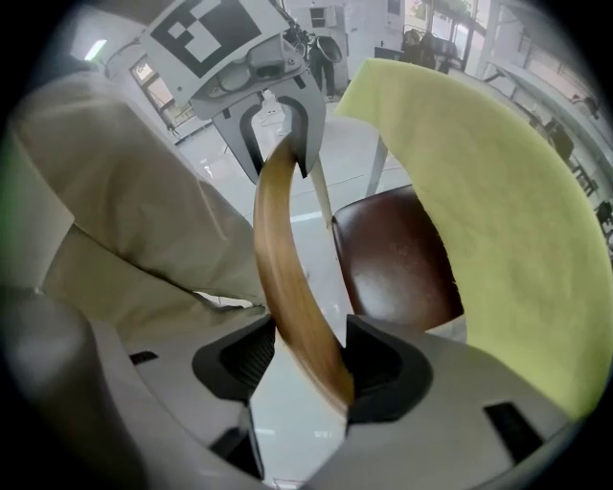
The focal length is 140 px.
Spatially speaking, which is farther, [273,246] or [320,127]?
[320,127]

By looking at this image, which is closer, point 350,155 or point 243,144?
point 243,144

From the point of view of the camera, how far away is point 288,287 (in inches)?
3.74

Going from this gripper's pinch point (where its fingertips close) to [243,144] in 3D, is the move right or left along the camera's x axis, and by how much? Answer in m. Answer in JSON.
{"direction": "left", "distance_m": 0.059}

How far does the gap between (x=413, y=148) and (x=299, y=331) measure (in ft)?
1.14

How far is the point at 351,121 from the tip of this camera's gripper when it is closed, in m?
2.25

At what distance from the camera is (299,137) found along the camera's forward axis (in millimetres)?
135

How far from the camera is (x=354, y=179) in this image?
109.4cm

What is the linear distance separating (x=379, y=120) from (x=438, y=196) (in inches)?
9.27

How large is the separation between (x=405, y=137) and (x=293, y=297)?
1.141 feet

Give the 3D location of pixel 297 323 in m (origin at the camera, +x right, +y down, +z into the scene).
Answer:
(-0.008, 0.051, 0.087)

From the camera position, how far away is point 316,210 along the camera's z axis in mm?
1063

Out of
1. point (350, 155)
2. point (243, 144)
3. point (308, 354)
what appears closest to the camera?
point (308, 354)

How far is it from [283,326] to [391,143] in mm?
404

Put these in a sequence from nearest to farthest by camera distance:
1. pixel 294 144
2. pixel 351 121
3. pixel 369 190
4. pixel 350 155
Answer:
pixel 294 144, pixel 369 190, pixel 350 155, pixel 351 121

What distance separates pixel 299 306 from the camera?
0.09m

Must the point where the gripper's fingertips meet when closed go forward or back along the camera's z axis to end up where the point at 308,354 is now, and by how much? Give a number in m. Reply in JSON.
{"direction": "back", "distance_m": 0.025}

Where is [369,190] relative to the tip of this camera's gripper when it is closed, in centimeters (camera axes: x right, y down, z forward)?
(26.5, -28.7, 46.7)

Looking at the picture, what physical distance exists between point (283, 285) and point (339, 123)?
7.069ft

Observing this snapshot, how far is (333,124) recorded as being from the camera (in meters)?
1.51

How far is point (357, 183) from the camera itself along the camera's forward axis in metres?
1.07

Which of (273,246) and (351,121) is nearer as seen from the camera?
(273,246)

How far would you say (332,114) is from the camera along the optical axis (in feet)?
5.43

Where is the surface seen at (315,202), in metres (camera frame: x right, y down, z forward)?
(0.051, -0.331, 1.084)

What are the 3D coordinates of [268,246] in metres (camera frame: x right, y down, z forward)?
(-0.029, 0.001, 0.101)

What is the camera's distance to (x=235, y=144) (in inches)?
4.74

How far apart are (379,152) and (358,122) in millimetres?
1689
